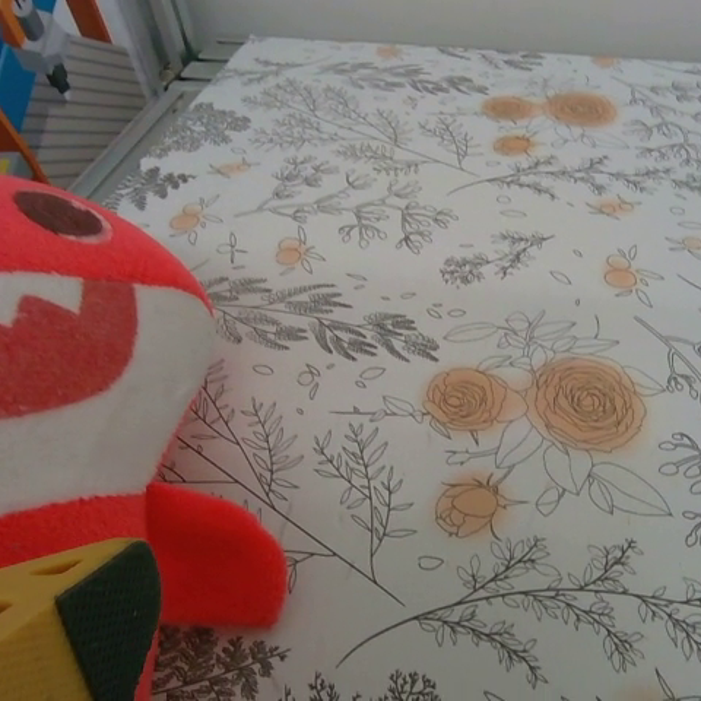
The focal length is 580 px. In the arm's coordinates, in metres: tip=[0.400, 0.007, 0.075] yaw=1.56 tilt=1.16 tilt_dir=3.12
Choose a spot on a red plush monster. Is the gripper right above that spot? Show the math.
Red plush monster: pixel (62, 381)
Where the gripper would land: (432, 668)
Gap right in the image: about -0.078 m
Gap up in the image: about 0.040 m
Image right, in the arm's axes = (cos(yaw), sin(yaw)) = (cos(1.56), sin(1.56)) = (0.011, 1.000)
Image up, in the arm's axes = (-sin(yaw), cos(yaw)) = (-1.000, 0.011)
Move = gap right * image right + gap up * image up = -0.078 * (0.011, 1.000) + 0.040 * (-1.000, 0.011) = (-0.041, -0.078) m
New position = tip + move = (0.400, 0.007) + (-0.041, -0.078) = (0.359, -0.071) m
Length of the move = sqrt((-0.041)^2 + (-0.078)^2) = 0.088 m
Lined up (within 0.02 m)? 0.088 >= 0.02, so no
